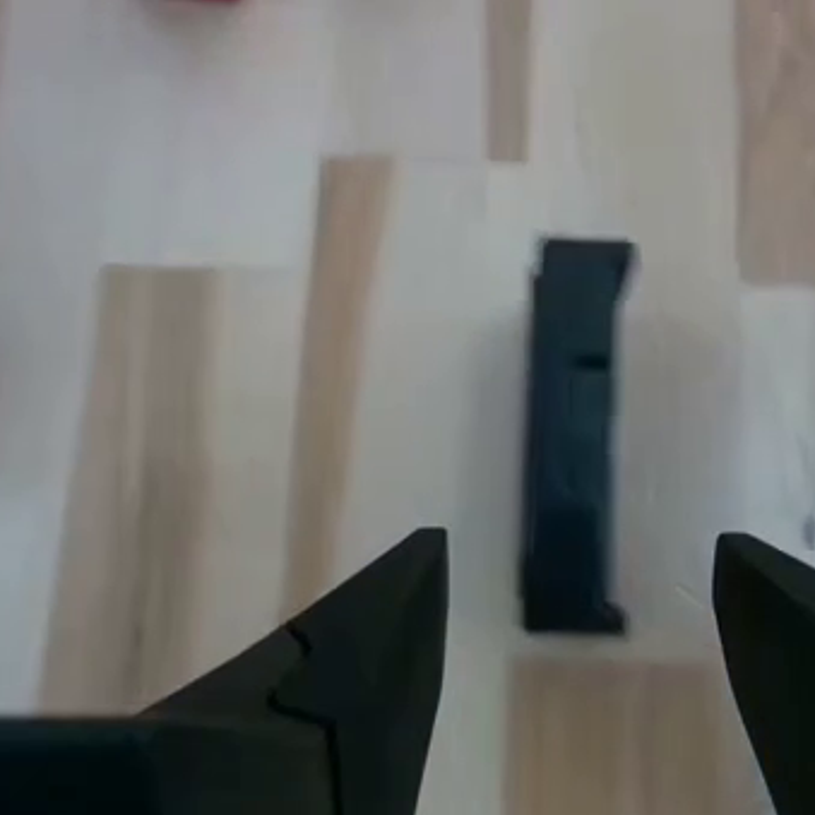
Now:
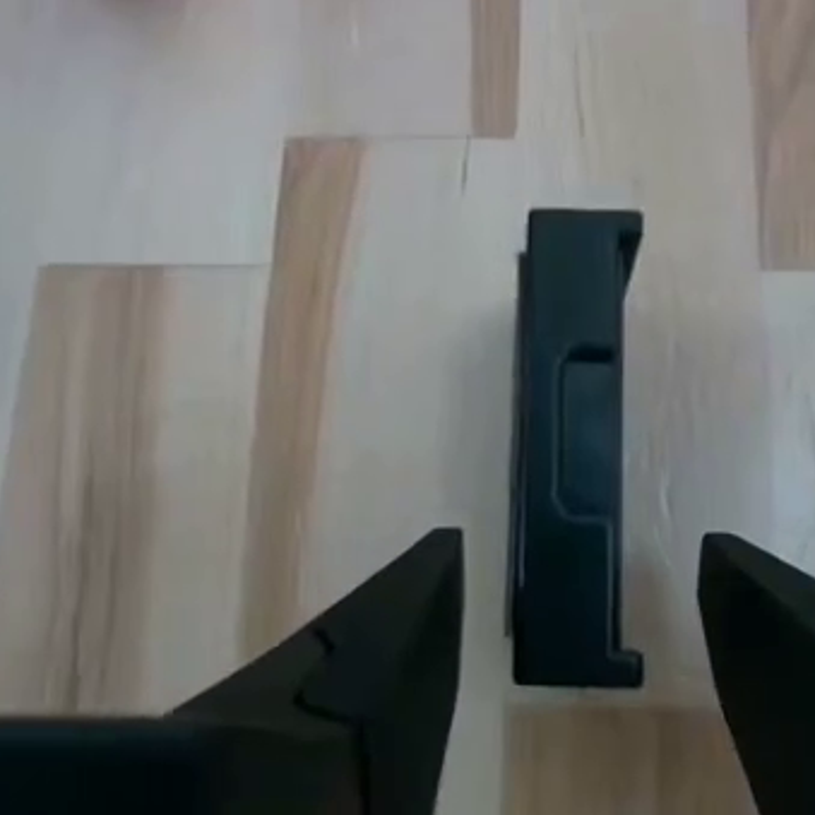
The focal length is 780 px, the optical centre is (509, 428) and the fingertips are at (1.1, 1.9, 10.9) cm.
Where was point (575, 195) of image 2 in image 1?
[579, 215]
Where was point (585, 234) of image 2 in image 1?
[588, 263]
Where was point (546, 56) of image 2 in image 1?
[555, 88]
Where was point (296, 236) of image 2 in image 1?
[332, 245]
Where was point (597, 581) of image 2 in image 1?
[590, 551]
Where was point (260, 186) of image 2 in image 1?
[299, 198]
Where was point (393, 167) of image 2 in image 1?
[418, 185]
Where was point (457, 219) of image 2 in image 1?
[474, 234]
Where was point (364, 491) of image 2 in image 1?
[391, 472]
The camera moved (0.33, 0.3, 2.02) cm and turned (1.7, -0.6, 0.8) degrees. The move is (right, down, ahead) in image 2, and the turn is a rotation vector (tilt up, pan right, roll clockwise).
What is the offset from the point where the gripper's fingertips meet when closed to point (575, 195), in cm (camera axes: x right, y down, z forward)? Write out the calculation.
In image 1: (579, 215)
Lens distortion: small
Corrected for the turn = (579, 215) rotated by (-1.7, 0.6, -0.8) degrees = (584, 238)
Parallax in y = 238 − 195 = 43 px
Pixels from centre = 238 − 428 = -190 px
Depth = (focal length × move down − pixels from centre × move ahead) ÷ parallax = (780 × 0.3 − (-190) × 2.02) ÷ 43 = (234 − (-383.8)) ÷ 43 = 617.8 ÷ 43 = 14.4 cm
Right of the camera = (x − centre x) × depth ÷ focal length = (575 − 509) × 14.4 ÷ 780 = 1.2 cm
Down from the camera = (y − centre y) × depth ÷ focal length = (195 − 428) × 14.4 ÷ 780 = -4.3 cm
Offset = (right, down, depth) − fingertips = (1.2, -4.3, 14.4) − (1.1, 1.9, 10.9) = (0.1, -6.2, 3.5) cm
Would the fingertips close on that exact spot? no
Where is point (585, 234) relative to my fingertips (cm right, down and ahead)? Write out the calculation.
In image 1: (588, 263)
Lens distortion: small
Corrected for the turn = (588, 263) rotated by (-1.7, 0.6, -0.8) degrees = (594, 286)
Parallax in y = 286 − 234 = 52 px
Pixels from centre = 286 − 428 = -142 px
Depth = (focal length × move down − pixels from centre × move ahead) ÷ parallax = (780 × 0.3 − (-142) × 2.02) ÷ 52 = (234 − (-286.84)) ÷ 52 = 520.84 ÷ 52 = 10.0 cm
Right of the camera = (x − centre x) × depth ÷ focal length = (585 − 509) × 10.0 ÷ 780 = 1.0 cm
Down from the camera = (y − centre y) × depth ÷ focal length = (234 − 428) × 10.0 ÷ 780 = -2.5 cm
Offset = (right, down, depth) − fingertips = (1.0, -2.5, 10.0) − (1.1, 1.9, 10.9) = (-0.1, -4.4, -0.9) cm
Would the fingertips close on that exact spot? no
